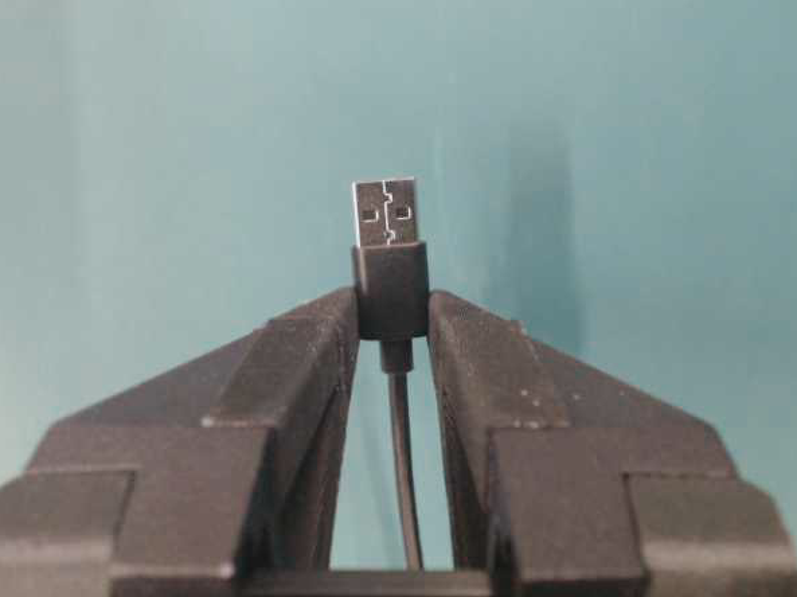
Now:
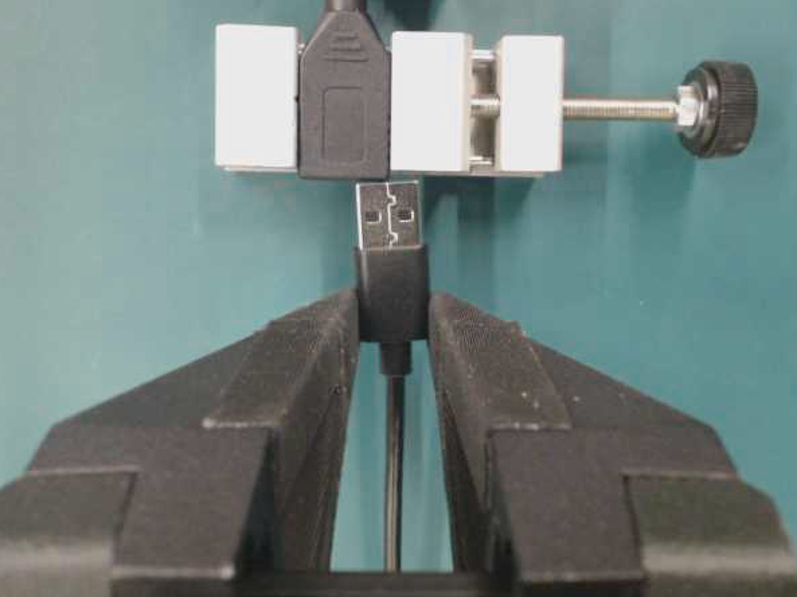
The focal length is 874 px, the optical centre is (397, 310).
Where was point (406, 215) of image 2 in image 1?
moved
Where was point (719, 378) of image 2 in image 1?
out of view
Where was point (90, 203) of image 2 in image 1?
out of view
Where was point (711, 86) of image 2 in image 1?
out of view
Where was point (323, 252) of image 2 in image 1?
out of view
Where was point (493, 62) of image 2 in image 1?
out of view
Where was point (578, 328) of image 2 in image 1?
out of view
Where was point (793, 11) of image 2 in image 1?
out of view
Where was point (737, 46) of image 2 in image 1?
out of view
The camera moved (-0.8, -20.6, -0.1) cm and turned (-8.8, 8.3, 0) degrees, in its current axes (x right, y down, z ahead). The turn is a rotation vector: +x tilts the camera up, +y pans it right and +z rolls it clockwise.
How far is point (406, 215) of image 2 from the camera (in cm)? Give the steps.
In image 1: it moved, so can't triangulate
Depth by eye ≈ 16.5 cm
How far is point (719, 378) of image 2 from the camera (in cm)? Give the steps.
In image 1: out of view, so can't triangulate
Depth by eye ≈ 18.5 cm
